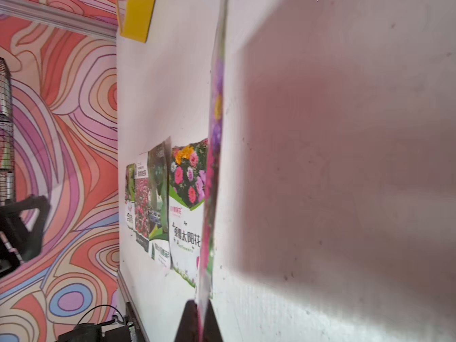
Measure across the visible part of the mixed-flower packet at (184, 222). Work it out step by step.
Real size: about 15.5 cm
Edge pixels: (182, 276), (189, 144)
Apparent size = sqrt((189 - 182)^2 + (276 - 144)^2) = 132 px
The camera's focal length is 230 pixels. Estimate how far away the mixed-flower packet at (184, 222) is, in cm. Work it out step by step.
Depth = focal length * real size / apparent size = 230 * 15.5 / 132 = 27.0 cm
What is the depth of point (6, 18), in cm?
64.1
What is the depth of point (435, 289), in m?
0.08
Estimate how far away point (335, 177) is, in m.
0.12
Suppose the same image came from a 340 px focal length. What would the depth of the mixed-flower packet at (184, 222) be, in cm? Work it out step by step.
Depth = focal length * real size / apparent size = 340 * 15.5 / 132 = 39.9 cm
